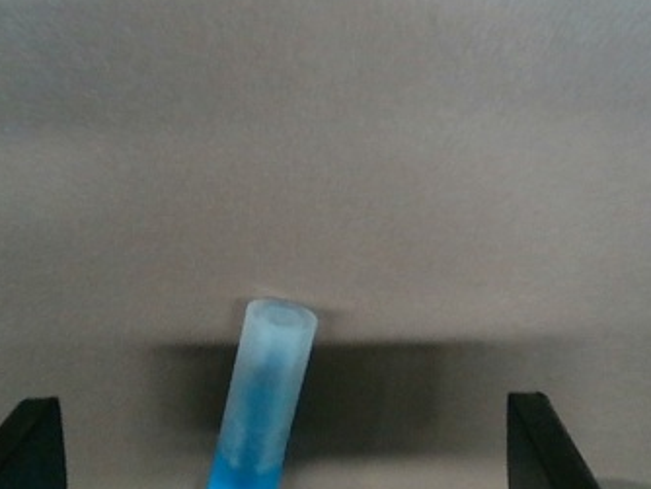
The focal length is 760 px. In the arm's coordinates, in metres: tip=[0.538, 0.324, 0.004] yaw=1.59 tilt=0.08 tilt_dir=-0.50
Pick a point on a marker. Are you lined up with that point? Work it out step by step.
Marker: at (252, 443)
Spot straight below the gripper: (286, 407)
Error right in the picture ≈ -0.007 m
Error up in the picture ≈ -0.009 m
Picture right, in the arm's axes = (cos(yaw), sin(yaw)) = (cos(1.59), sin(1.59)) = (-0.019, 1.000)
Picture up, in the arm's axes = (-sin(yaw), cos(yaw)) = (-1.000, -0.019)
Move = error right · picture right + error up · picture up = -0.007 · (-0.019, 1.000) + (-0.009) · (-1.000, -0.019) = (0.009, -0.007) m
Target = tip + move = (0.538, 0.324) + (0.009, -0.007) = (0.547, 0.317) m
Length of the move = √(0.009² + (-0.007)²) = 0.011 m
Lined up (within 0.02 m)? 0.011 < 0.02, so yes
